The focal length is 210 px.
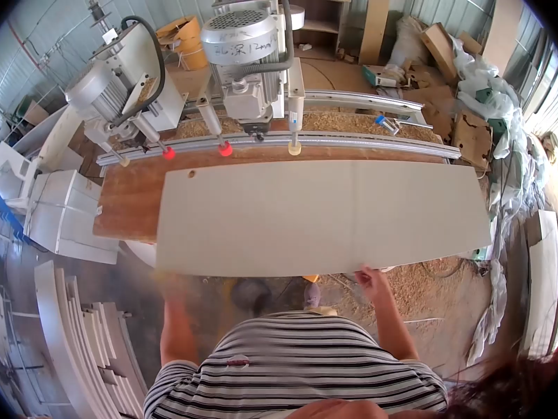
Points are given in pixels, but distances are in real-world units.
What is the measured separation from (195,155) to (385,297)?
0.795 m

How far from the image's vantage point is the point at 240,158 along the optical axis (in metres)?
0.748

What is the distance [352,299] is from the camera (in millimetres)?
1259

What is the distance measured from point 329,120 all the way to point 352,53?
2.299 m

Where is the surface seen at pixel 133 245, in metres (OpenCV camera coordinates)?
(-0.636, 0.158, 0.771)

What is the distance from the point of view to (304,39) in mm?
1901

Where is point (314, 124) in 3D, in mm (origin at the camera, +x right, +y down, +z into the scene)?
(133, -317, 747)

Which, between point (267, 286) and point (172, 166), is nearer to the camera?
point (172, 166)

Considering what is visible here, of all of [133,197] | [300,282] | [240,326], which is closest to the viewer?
[240,326]

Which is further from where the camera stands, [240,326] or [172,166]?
[172,166]

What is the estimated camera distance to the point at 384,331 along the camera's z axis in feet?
1.398

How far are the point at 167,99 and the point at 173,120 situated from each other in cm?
9.3

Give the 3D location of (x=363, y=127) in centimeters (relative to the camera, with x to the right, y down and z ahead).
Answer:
(32.6, -31.4, 73.6)

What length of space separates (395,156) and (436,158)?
8.89 inches

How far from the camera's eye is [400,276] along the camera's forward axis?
1.280m

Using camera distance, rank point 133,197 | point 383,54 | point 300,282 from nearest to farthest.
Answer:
point 133,197
point 300,282
point 383,54

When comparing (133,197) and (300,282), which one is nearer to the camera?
(133,197)

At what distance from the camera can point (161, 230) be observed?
0.640 meters

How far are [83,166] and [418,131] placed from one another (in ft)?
9.388

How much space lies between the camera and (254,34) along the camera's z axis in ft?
0.909

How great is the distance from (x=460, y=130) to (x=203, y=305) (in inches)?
93.78

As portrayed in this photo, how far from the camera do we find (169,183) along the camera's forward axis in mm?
694

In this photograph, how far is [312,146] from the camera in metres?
0.733
